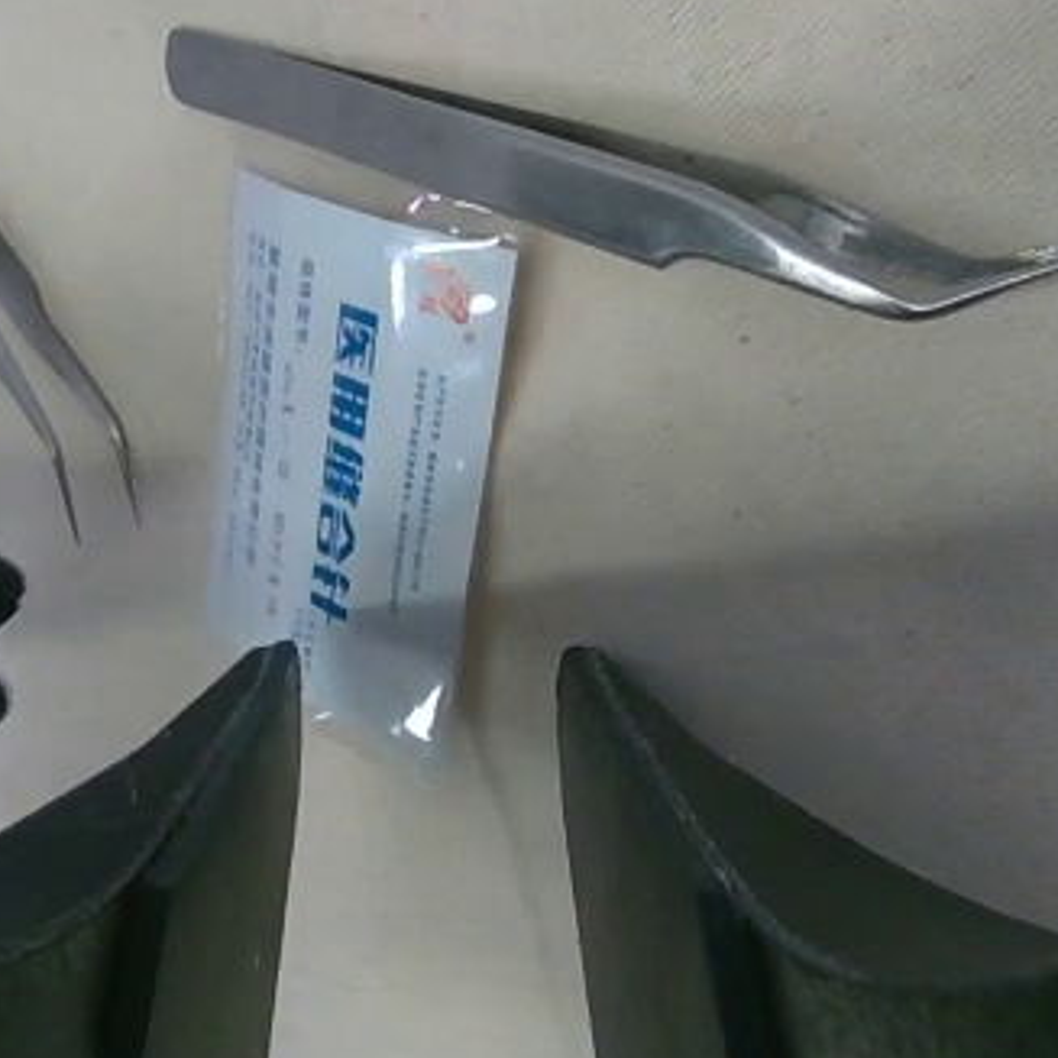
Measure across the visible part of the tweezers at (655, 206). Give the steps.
Real size ~ 1.1 cm
Edges: (645, 264), (667, 147)
Size in the image = sqrt((667 - 645)**2 + (264 - 147)**2) = 119 px
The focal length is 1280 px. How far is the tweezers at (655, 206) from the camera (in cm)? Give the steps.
Depth = focal length * real size / size in the image = 1280 * 1.1 / 119 = 11.8 cm
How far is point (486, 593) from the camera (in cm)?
15.3
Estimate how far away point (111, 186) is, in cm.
17.8
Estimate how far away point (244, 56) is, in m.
0.153
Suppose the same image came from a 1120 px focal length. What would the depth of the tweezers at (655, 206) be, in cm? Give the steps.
Depth = focal length * real size / size in the image = 1120 * 1.1 / 119 = 10.4 cm
